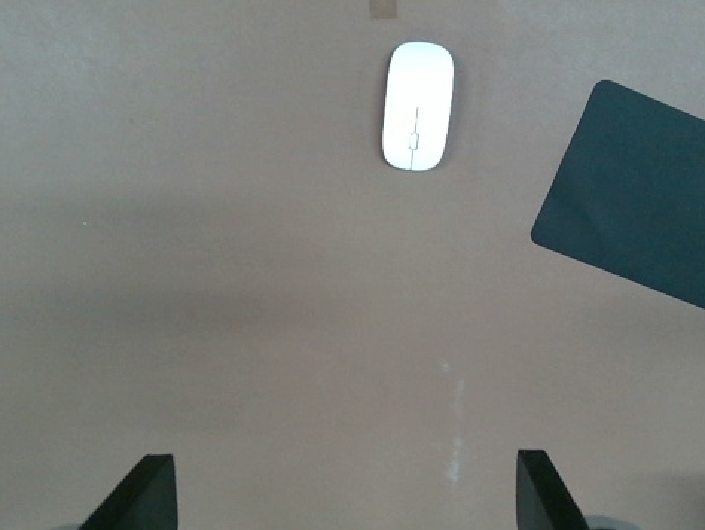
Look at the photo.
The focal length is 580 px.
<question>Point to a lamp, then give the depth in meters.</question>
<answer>Can't see any lamp.</answer>
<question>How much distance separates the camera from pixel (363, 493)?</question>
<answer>0.621 m.</answer>
